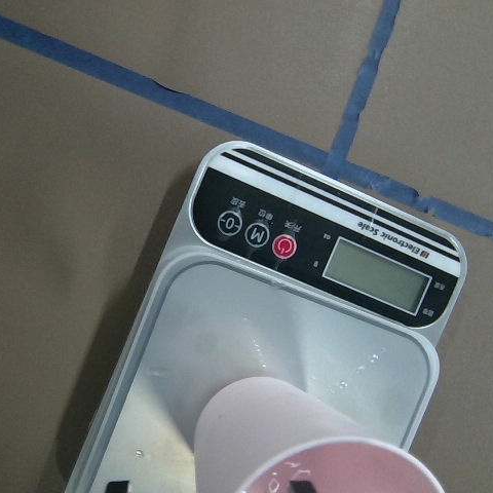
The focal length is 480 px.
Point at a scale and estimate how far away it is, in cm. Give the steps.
Location: (293, 277)
Edge pixels: (140, 309), (417, 424)
Span in pixels = √((417 − 140)² + (424 − 309)²) = 300 px
Physical span ≈ 14.6 cm
Depth = focal length × physical span ÷ span in pixels = 480 × 14.6 ÷ 300 = 23.4 cm
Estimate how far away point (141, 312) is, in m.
0.218
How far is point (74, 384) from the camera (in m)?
0.244
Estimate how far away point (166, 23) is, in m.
0.235
